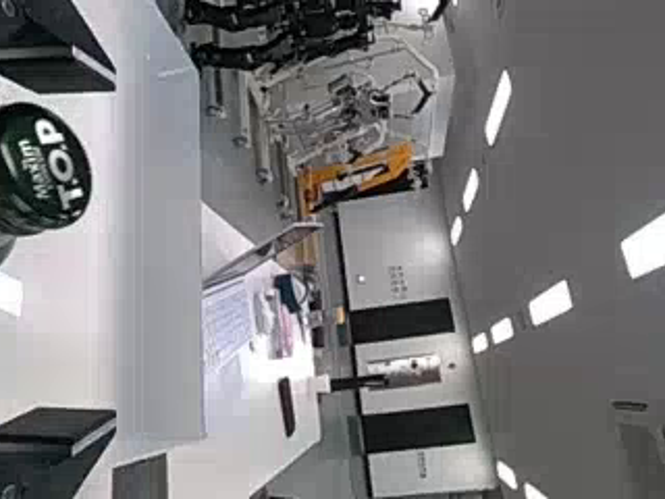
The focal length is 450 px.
How much distance separates the camera from point (240, 111) (metres)? A rough figure will do. Number only.
3.7
The dark bottle @ (38, 175) or point (607, 59): which one is nearer the camera?
dark bottle @ (38, 175)
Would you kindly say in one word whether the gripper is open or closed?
Open
Guess how far point (612, 125) is from the lens. Give it in metres. A rough figure will do. Number only.
3.2
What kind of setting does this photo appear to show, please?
A robotics lab or workshop
Can you tell if point (601, 67) is closer to the camera than point (13, 121)? Return a boolean.
false
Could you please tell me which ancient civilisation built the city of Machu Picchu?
Machu Picchu was built by the Inca civilisation in the 15th century.
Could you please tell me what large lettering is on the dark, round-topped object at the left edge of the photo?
White letters reading "T.O.P"
